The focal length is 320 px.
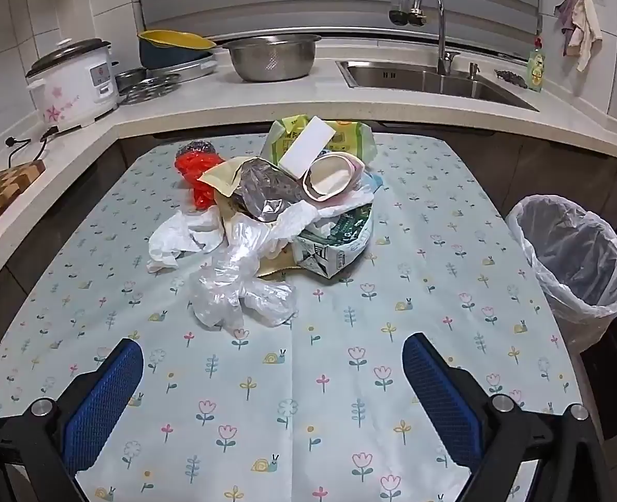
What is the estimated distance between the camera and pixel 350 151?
0.484 metres

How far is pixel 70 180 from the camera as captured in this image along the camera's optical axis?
478mm

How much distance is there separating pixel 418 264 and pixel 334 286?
0.338 ft

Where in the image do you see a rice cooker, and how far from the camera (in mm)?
[72,84], 547 mm

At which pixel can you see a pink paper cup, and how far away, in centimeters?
(329, 178), 34.7 centimeters

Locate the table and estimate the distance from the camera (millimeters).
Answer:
[459, 270], 343 millimeters

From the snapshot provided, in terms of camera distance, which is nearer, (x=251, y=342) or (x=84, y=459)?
(x=84, y=459)

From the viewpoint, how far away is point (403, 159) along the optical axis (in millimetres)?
544

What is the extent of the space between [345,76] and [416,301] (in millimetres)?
704

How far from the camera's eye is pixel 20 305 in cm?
36.4

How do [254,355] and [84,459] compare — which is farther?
[254,355]

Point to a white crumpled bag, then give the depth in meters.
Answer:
[178, 240], 0.373 meters

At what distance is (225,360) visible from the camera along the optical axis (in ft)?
0.892

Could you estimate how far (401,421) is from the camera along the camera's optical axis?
0.226m

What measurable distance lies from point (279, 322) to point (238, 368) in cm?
6.0

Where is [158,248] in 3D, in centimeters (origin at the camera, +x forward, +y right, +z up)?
(34.4, -17.4, 0.2)

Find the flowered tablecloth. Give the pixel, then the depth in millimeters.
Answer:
(269,427), 226 millimeters

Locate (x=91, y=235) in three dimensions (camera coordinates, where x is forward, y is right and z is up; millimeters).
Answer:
(422, -343, 23)

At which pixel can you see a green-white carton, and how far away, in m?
(334, 245), 0.310 m

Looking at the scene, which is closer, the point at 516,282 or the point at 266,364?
the point at 266,364

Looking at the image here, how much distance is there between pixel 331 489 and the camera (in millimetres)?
187

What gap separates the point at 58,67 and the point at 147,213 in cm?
52.0

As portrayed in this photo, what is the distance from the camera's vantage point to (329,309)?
313mm
